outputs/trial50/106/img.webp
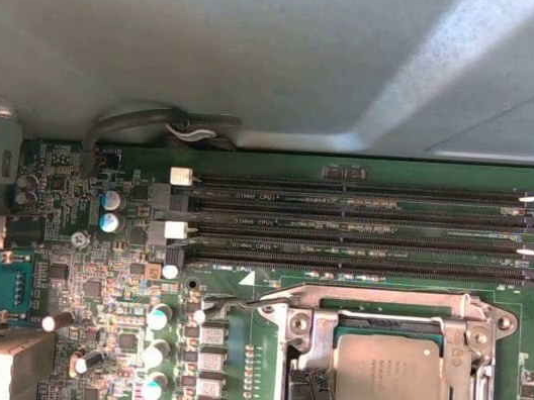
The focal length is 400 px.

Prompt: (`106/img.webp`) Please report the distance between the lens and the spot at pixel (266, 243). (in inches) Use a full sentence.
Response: Measured from the camera, the spot at pixel (266, 243) is 6.3 inches away.

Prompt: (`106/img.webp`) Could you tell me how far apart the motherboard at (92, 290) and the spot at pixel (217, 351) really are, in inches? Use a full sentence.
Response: In the real scene, the motherboard at (92, 290) and the spot at pixel (217, 351) are separated by 2.3 inches, point to point.

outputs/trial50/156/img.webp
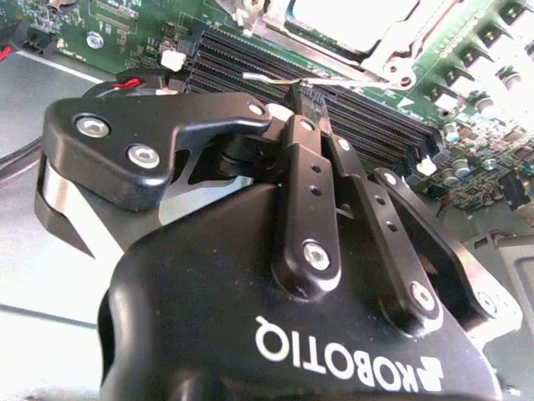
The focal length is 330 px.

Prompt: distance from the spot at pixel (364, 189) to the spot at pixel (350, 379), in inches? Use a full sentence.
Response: The actual distance between the spot at pixel (364, 189) and the spot at pixel (350, 379) is close to 2.3 inches.

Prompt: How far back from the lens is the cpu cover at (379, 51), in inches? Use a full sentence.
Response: Measured from the camera, the cpu cover at (379, 51) is 5.6 inches away.

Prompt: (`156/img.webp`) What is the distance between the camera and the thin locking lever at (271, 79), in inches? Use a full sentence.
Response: The camera depth at the thin locking lever at (271, 79) is 6.1 inches.

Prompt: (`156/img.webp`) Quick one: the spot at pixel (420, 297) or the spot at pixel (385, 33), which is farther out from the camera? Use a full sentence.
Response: Of the spot at pixel (385, 33) and the spot at pixel (420, 297), the more distant from the viewpoint is the spot at pixel (385, 33).

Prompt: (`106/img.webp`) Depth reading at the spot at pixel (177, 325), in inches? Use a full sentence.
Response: The camera's distance to the spot at pixel (177, 325) comes out to 6.4 inches.

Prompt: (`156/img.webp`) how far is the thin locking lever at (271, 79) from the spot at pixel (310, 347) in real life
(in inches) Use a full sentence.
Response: Between the spot at pixel (310, 347) and the thin locking lever at (271, 79), the distance is 4.9 inches.

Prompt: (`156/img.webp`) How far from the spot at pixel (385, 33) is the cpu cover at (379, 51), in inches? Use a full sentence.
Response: The spot at pixel (385, 33) lies at a distance from the cpu cover at (379, 51) of about 0.3 inches.

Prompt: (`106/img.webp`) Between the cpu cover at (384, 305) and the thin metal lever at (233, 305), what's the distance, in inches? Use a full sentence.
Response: The cpu cover at (384, 305) and the thin metal lever at (233, 305) sit about 2.4 inches from each other.

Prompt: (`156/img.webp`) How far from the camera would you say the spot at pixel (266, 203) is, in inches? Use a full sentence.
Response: The spot at pixel (266, 203) has a depth from the camera of 3.5 inches.

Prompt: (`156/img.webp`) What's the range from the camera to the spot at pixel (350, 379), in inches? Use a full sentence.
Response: By my estimate, the spot at pixel (350, 379) is 2.4 inches from the camera.

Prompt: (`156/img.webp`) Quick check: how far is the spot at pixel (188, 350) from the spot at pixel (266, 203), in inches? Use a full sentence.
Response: A string stretched from the spot at pixel (188, 350) to the spot at pixel (266, 203) would measure 1.7 inches.

